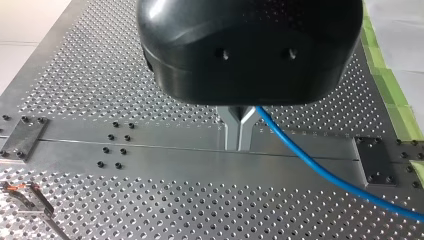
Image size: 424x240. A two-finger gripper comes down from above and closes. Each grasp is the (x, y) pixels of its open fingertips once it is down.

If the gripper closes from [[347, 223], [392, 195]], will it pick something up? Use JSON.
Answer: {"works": true}

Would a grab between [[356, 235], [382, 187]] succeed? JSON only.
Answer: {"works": true}

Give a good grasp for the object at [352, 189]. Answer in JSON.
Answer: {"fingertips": [[361, 189], [370, 235]]}

